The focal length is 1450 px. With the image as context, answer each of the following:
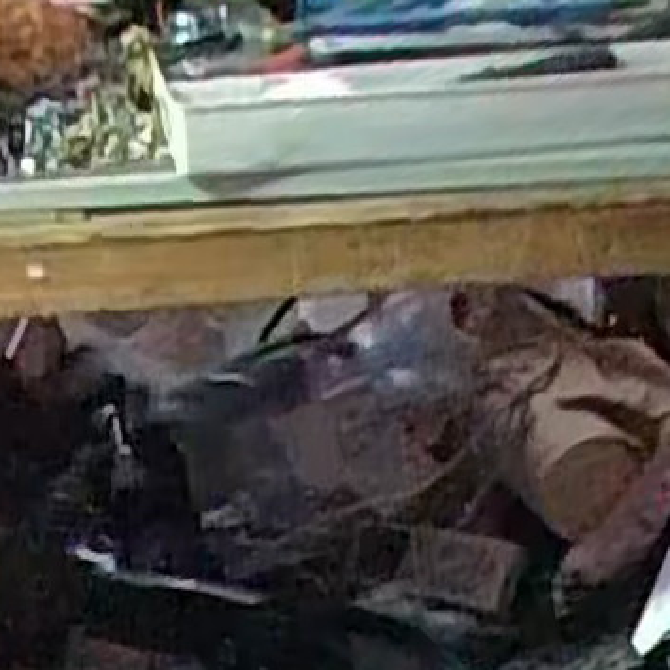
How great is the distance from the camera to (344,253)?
0.559 meters

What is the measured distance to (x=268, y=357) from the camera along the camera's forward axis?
3.316 feet

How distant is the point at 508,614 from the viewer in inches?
33.07

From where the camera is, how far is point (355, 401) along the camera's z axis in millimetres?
963

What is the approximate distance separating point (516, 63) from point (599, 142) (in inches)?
2.36

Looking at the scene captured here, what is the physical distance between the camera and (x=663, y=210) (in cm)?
55.9

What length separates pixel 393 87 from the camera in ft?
1.942

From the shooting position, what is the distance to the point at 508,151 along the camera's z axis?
1.877 ft

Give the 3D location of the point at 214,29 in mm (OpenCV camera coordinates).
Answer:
(-54, -134, 652)

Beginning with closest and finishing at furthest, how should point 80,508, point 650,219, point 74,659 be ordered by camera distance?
point 650,219, point 74,659, point 80,508

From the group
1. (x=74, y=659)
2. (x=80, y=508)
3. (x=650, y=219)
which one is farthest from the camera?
(x=80, y=508)

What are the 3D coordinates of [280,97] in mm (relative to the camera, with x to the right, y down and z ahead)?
(-22, -92, 576)

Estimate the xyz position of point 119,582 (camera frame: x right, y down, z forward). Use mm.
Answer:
(-130, 150, 866)

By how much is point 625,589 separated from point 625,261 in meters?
0.319

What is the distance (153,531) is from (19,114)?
1.310ft

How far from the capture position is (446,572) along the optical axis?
0.863 meters

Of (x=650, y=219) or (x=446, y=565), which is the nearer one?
(x=650, y=219)

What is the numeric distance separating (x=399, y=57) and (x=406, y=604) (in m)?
0.373

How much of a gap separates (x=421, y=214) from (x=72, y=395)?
502 mm

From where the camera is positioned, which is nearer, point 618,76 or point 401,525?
point 618,76

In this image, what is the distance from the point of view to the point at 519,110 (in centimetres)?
57.9

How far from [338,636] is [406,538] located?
7.7cm

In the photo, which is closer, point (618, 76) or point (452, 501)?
point (618, 76)
